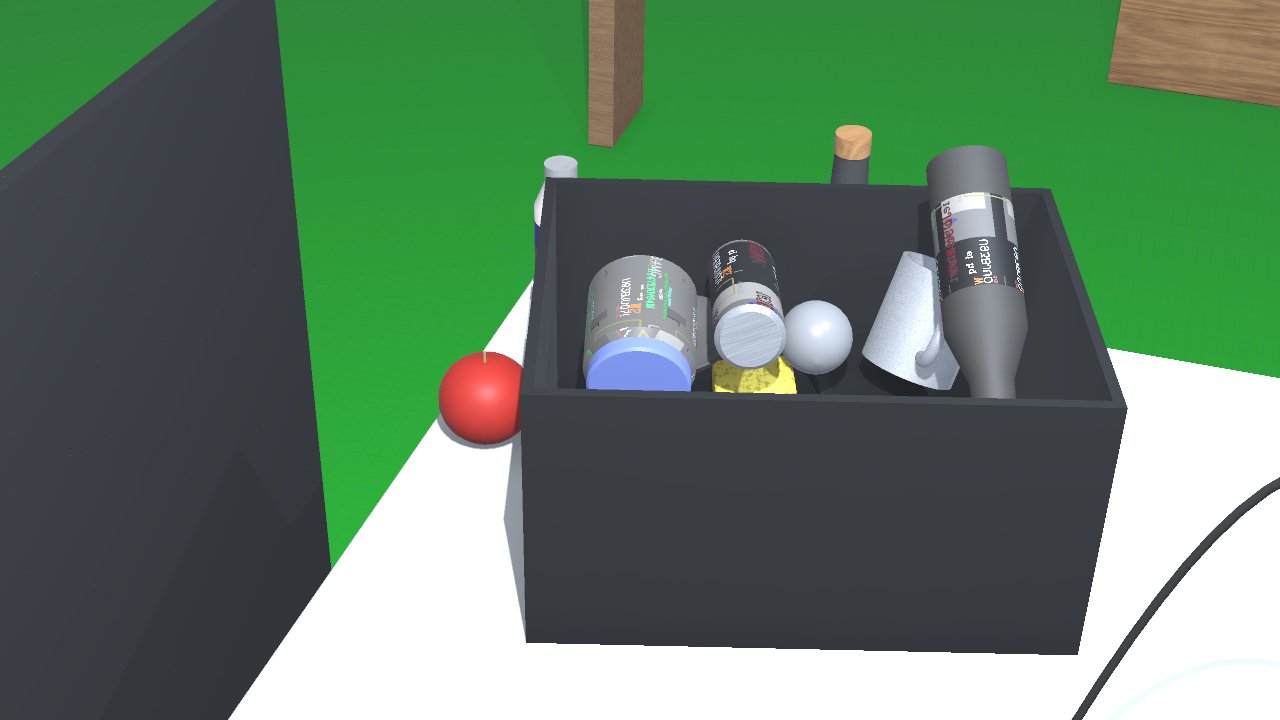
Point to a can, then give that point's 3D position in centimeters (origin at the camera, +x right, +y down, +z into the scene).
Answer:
[746, 305], at (7.8, -4.0, 134.6)

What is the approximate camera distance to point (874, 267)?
1499mm

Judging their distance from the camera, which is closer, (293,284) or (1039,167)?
(293,284)

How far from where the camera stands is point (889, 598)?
51.65 inches

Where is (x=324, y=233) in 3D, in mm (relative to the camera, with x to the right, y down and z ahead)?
(-621, -249, 3643)

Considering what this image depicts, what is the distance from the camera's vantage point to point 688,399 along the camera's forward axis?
1218 millimetres

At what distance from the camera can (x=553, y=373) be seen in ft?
4.907

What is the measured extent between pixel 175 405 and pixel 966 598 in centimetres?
78.4

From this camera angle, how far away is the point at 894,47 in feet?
14.496

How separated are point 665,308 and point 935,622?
29.8 centimetres

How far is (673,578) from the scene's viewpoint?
130.4 cm

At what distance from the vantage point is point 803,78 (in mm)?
4267

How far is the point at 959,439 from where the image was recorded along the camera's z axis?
4.045 feet

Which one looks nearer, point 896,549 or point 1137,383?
point 896,549

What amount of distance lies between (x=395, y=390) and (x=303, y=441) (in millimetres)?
1194

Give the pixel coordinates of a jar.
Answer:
(641, 326)

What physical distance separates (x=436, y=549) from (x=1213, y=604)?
0.590 metres

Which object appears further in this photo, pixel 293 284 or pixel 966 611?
pixel 293 284

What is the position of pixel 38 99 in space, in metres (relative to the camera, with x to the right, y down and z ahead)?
(-1.336, -0.579, 4.109)
